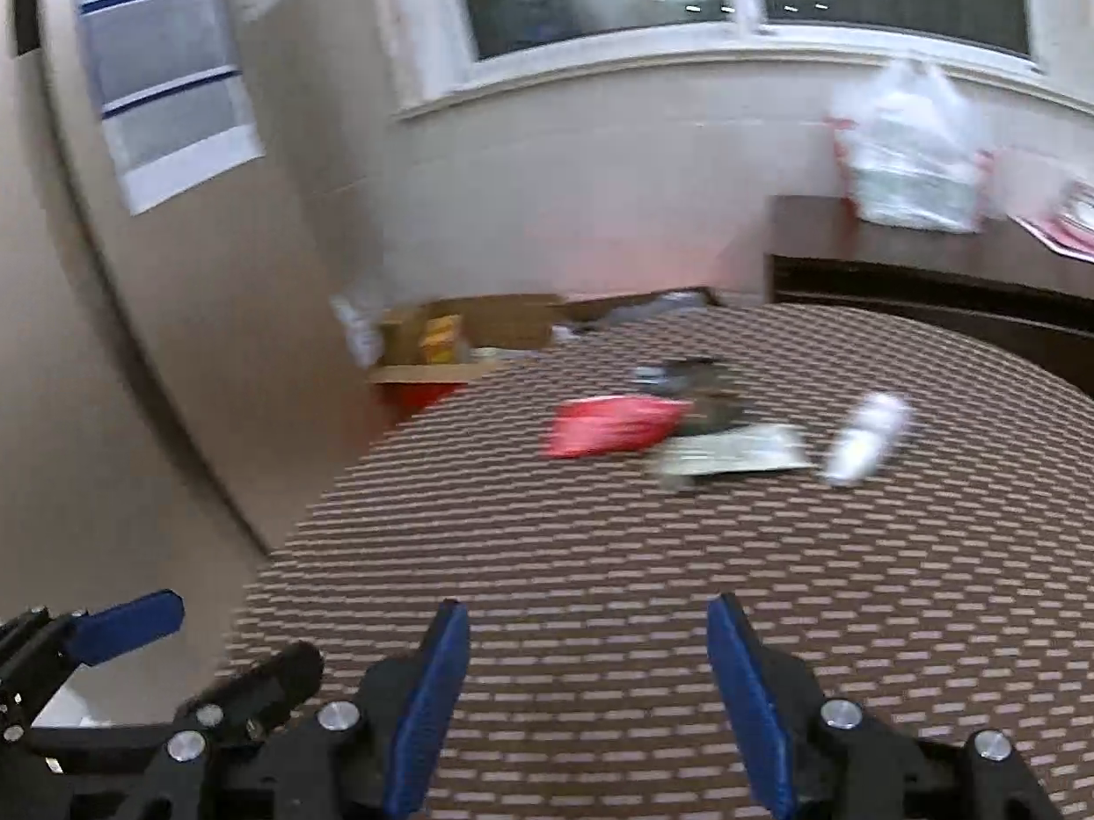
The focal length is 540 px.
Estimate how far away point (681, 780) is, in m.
0.164
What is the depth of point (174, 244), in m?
0.618
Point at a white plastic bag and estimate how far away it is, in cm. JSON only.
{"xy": [910, 141], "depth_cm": 61.7}
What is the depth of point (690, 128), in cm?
90.9
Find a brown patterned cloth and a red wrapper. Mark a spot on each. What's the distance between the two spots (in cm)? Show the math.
Brown patterned cloth: pixel (1027, 574), depth ≈ 17.9 cm
Red wrapper: pixel (587, 427), depth ≈ 29.5 cm
Gap across the image ≈ 20.7 cm
Depth gap = 29.5 - 17.9 = 11.6 cm
Distance = sqrt(gap across the image^2 + depth gap^2) = sqrt(20.7^2 + 11.6^2) = 23.7 cm
